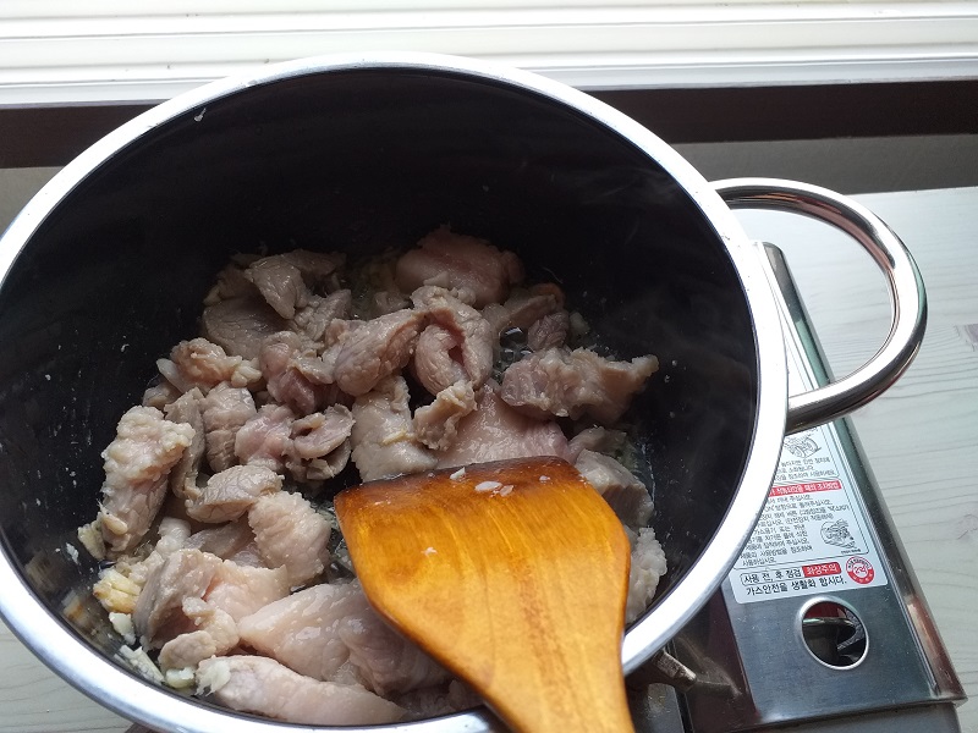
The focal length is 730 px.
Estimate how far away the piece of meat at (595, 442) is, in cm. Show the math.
Edge pixels: (567, 447), (625, 437)
Real span ≈ 2.7 cm
Apparent span = √((625 - 567)² + (447 - 437)²) = 59 px
Distance = focal length · real span / apparent span = 730 · 2.7 / 59 = 33.4 cm
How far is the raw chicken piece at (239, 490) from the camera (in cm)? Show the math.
Edge pixels: (191, 518), (267, 467)
Real span ≈ 3.7 cm
Apparent span = √((267 - 191)² + (518 - 467)²) = 92 px
Distance = focal length · real span / apparent span = 730 · 3.7 / 92 = 29.4 cm
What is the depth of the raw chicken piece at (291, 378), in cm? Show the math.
Edge pixels: (296, 333), (296, 413)
Real span ≈ 3.6 cm
Apparent span = 413 - 333 = 80 px
Distance = focal length · real span / apparent span = 730 · 3.6 / 80 = 32.9 cm
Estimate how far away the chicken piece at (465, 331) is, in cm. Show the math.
Edge pixels: (421, 287), (489, 376)
Real span ≈ 5.2 cm
Apparent span = √((489 - 421)² + (376 - 287)²) = 112 px
Distance = focal length · real span / apparent span = 730 · 5.2 / 112 = 33.9 cm
